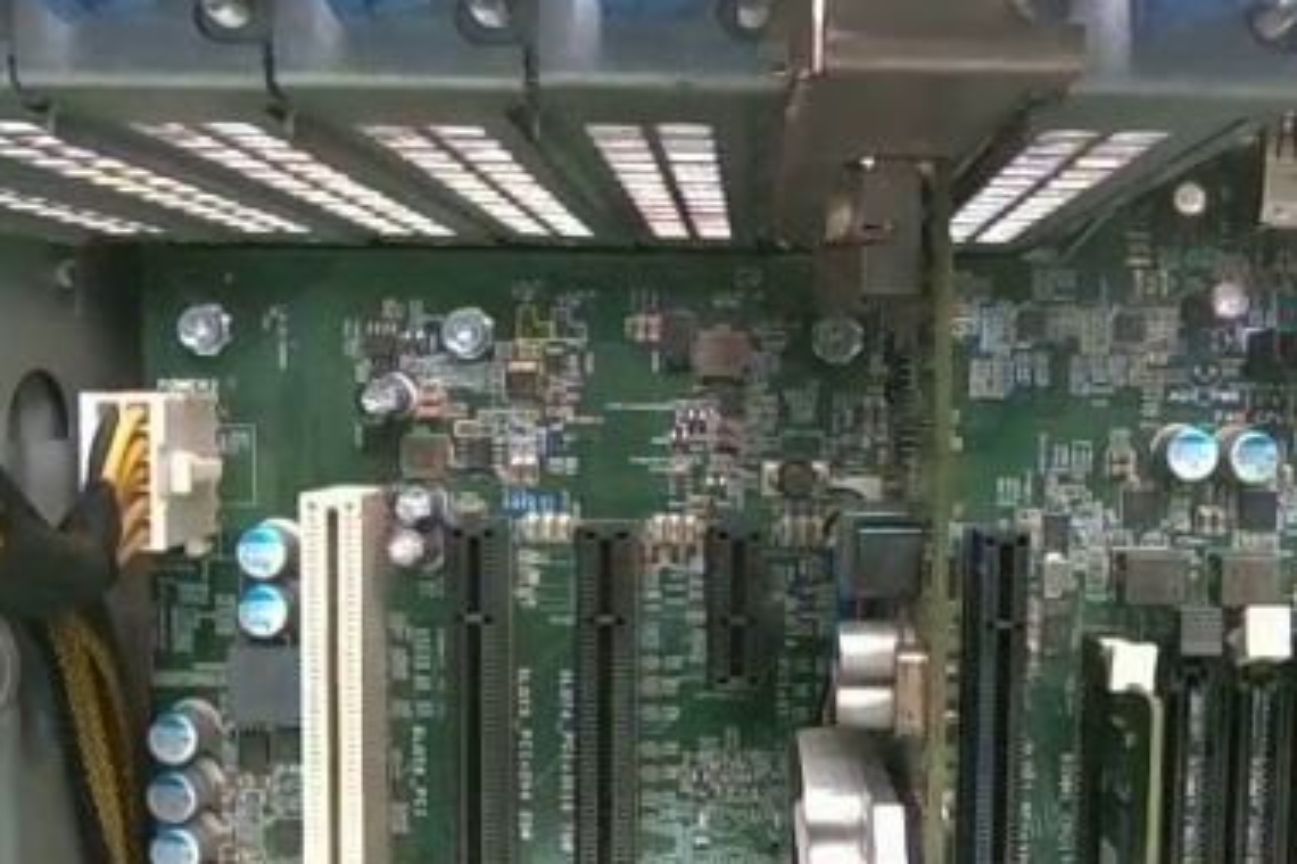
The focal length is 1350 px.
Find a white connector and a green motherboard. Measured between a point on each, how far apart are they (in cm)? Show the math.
White connector: pixel (182, 414), depth: about 19.8 cm
Green motherboard: pixel (660, 432), depth: about 21.5 cm
Offset across the image: about 6.9 cm
Depth offset = 21.5 - 19.8 = 1.7 cm
Distance = sqrt(offset across the image^2 + depth offset^2) = sqrt(6.9^2 + 1.7^2) = 7.1 cm
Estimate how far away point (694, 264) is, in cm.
21.4
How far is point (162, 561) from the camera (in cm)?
21.5
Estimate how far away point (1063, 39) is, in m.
0.105
